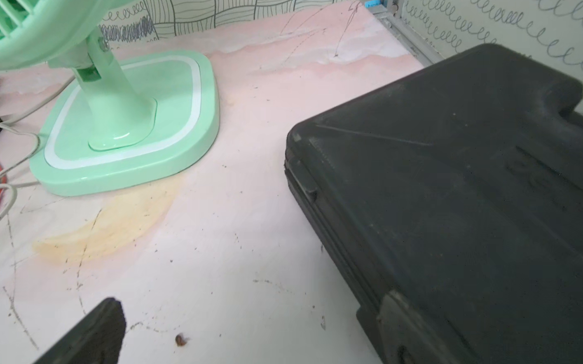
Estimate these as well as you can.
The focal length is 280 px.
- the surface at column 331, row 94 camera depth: 304 millimetres.
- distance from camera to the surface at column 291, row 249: 207 millimetres.
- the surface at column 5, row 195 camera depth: 234 millimetres.
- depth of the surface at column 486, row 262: 136 millimetres.
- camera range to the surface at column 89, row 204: 228 millimetres.
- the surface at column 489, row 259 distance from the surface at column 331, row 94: 209 millimetres.
